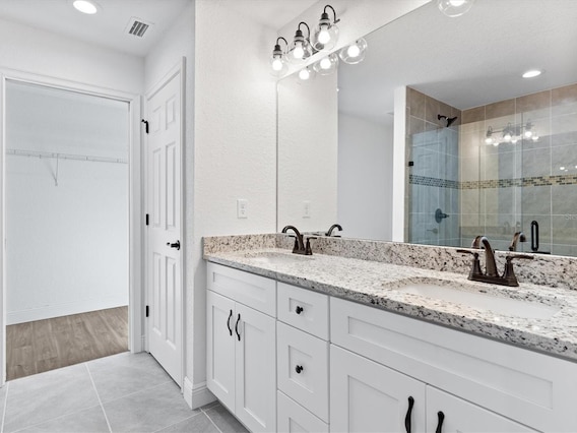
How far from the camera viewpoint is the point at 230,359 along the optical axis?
171 centimetres

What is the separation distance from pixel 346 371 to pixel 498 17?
1445 millimetres

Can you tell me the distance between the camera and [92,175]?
3.68 metres

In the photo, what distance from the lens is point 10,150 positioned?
126 inches

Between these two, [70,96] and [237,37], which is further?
[70,96]

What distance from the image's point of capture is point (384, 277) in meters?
1.28

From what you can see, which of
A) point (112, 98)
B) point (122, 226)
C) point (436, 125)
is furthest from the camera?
point (122, 226)

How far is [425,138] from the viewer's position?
1526 mm

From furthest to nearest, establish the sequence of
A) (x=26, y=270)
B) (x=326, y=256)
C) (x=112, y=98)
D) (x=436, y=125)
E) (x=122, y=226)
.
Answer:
(x=122, y=226) > (x=26, y=270) > (x=112, y=98) > (x=326, y=256) > (x=436, y=125)

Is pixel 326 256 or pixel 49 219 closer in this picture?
pixel 326 256

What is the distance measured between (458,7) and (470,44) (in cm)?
16

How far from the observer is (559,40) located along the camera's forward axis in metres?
1.18

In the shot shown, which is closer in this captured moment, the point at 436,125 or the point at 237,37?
the point at 436,125

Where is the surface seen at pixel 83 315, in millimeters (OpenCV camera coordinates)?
(-2209, 1068, 3467)

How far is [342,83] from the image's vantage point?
1935mm

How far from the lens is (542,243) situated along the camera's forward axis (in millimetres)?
1191

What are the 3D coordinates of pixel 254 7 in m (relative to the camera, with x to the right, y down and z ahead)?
(-0.21, -1.29, 2.03)

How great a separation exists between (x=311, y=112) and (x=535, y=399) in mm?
1857

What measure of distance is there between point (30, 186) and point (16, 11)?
186cm

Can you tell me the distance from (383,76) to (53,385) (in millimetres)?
2766

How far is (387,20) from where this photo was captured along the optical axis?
1.68 metres

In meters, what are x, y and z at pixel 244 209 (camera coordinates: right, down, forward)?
(-0.29, -0.04, 2.12)

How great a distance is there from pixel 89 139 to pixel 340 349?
12.2 feet
